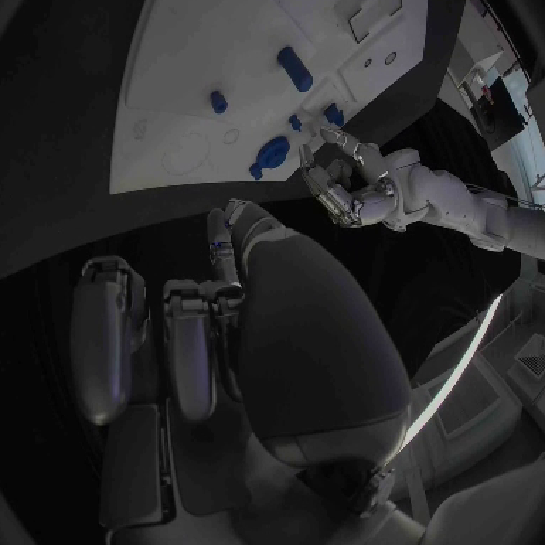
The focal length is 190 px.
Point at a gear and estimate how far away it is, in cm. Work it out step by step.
Location: (272, 156)
Endpoints: (251, 171), (288, 143)
Span in the image = √((288 − 251)² + (171 − 143)²) = 46 px
Actual span ≈ 7.5 cm
Depth = focal length × actual span ÷ span in the image = 190 × 7.5 ÷ 46 = 31.0 cm
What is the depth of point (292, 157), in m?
0.38
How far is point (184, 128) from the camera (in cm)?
17.5
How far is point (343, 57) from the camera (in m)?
0.17
